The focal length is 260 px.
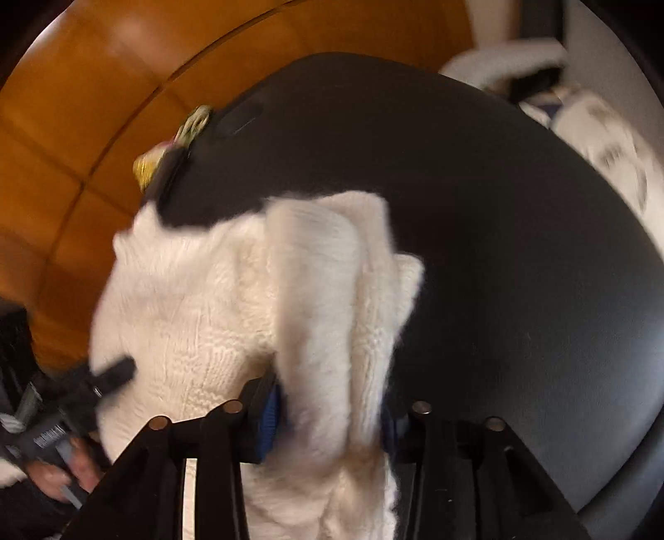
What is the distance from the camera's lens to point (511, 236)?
147 millimetres

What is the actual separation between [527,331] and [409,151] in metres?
0.189

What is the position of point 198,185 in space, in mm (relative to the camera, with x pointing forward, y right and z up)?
(370, -216, 175)

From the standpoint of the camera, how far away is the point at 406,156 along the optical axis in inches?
8.33

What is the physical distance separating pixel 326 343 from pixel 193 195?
1.268 feet

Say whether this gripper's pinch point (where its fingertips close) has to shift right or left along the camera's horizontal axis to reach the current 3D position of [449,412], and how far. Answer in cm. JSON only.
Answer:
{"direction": "right", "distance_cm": 7.4}

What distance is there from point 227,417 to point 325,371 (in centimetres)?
4.2

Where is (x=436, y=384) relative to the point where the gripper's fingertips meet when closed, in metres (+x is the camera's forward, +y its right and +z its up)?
(0.011, 0.067, -0.023)

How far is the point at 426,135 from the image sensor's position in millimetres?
210

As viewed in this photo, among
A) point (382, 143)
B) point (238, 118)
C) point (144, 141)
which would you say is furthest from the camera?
point (144, 141)

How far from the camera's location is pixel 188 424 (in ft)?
0.219

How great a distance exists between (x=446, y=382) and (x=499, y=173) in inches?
6.90

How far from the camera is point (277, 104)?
378 mm

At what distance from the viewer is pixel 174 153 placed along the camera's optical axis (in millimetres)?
408

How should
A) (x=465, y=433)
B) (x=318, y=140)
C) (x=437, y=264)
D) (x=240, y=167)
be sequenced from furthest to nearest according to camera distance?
(x=240, y=167) → (x=318, y=140) → (x=437, y=264) → (x=465, y=433)

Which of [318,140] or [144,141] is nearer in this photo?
[318,140]

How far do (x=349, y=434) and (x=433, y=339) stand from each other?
90mm

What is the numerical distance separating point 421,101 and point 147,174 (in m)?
0.543

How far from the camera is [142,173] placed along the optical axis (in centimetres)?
42.1

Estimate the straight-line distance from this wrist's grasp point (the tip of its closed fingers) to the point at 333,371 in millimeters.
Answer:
33

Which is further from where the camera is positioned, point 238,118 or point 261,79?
point 261,79

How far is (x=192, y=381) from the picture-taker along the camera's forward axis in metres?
0.135

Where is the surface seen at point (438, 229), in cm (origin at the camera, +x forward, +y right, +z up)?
(17.6, 8.4, 4.5)

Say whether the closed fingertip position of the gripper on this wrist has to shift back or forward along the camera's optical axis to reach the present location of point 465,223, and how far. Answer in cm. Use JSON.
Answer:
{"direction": "forward", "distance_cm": 3.8}

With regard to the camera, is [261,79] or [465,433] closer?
[465,433]

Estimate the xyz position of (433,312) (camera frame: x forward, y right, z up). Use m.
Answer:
(0.158, 0.070, -0.016)

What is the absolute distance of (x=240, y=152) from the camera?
0.350m
